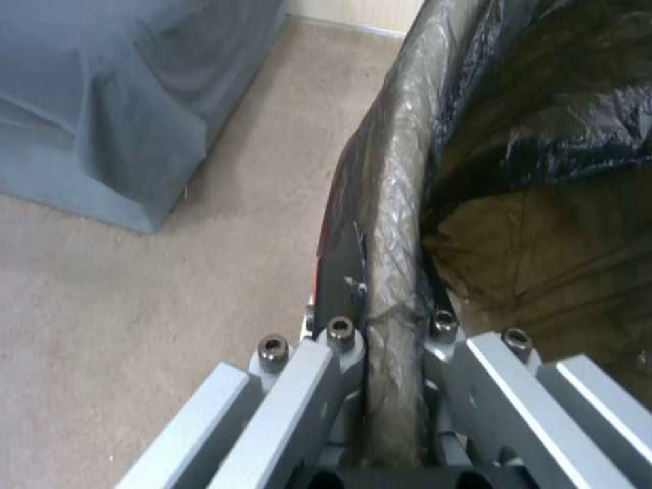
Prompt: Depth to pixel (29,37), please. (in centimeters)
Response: 41.7 cm

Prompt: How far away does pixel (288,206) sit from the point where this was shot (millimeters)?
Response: 693 mm

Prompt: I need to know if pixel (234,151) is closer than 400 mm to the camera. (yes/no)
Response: no

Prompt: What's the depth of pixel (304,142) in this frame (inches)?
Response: 31.5 in

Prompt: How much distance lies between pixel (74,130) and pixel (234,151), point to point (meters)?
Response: 0.349 m

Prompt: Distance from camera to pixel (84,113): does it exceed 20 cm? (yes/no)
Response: yes

